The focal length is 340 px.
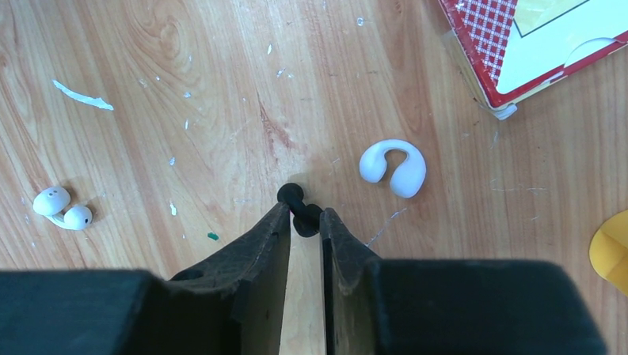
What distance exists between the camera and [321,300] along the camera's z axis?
0.589ft

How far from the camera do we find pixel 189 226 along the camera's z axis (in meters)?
0.18

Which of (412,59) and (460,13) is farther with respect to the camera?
(412,59)

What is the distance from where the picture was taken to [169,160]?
0.17m

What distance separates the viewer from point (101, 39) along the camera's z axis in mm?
158

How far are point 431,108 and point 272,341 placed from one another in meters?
0.11

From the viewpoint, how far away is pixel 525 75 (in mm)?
115

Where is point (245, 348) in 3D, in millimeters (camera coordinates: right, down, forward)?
(-14, 35, 70)

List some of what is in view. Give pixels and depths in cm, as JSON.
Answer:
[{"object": "white earbud", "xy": [409, 175], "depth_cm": 14.0}, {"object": "black earbud", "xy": [291, 194], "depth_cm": 15.9}]

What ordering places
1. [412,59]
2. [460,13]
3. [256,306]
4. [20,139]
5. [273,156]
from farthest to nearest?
[20,139], [273,156], [412,59], [460,13], [256,306]

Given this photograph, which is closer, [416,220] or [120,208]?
[416,220]

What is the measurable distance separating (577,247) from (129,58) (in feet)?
0.73

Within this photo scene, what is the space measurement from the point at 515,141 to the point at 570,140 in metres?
0.02

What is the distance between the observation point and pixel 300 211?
0.16 metres

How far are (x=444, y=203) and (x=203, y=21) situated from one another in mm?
135

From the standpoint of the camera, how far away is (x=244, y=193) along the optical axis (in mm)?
169

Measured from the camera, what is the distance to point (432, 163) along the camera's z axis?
0.15 meters

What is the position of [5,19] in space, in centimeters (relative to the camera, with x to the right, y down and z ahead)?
(-14.9, -7.6, 16.3)
